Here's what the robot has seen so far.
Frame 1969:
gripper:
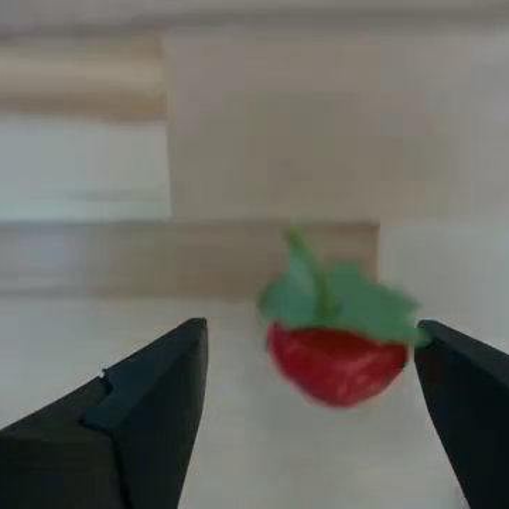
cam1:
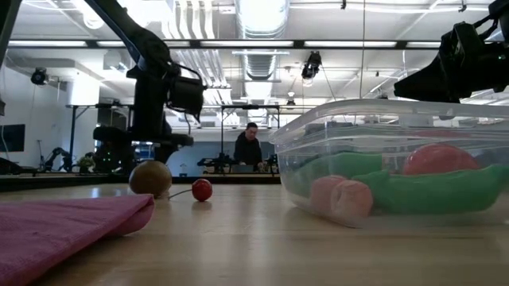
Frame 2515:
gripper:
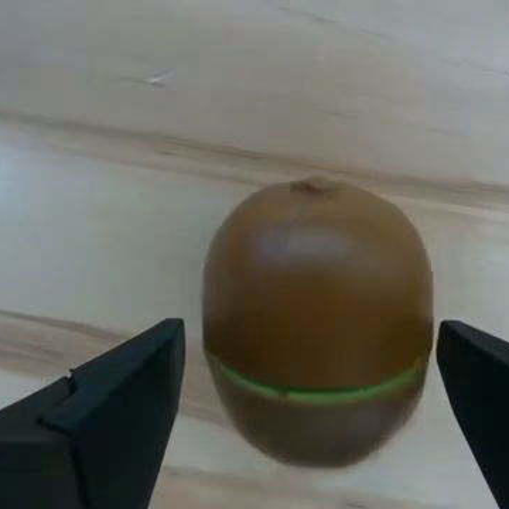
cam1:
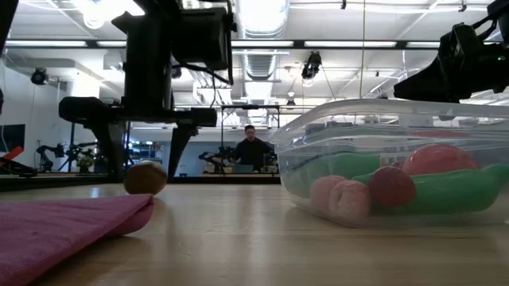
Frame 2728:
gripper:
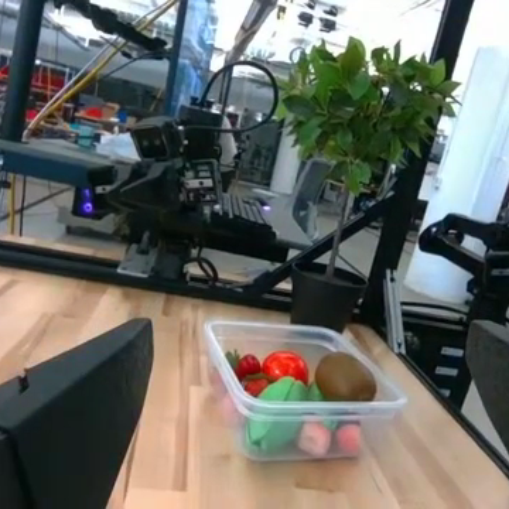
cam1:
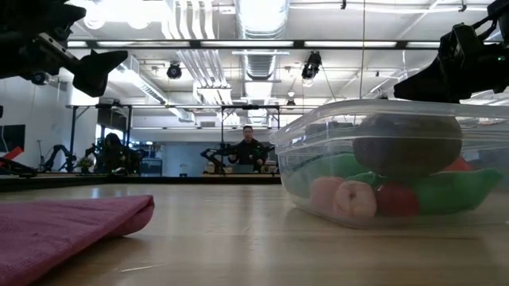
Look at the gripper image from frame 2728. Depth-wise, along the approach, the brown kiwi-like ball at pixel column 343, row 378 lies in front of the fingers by 29.5 cm.
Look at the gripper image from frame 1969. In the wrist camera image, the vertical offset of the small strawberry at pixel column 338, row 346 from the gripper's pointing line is 0.7 cm down.
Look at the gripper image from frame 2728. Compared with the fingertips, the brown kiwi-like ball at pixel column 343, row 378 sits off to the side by 6.0 cm right.
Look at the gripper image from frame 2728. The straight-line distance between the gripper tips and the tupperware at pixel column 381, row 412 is 34.7 cm.
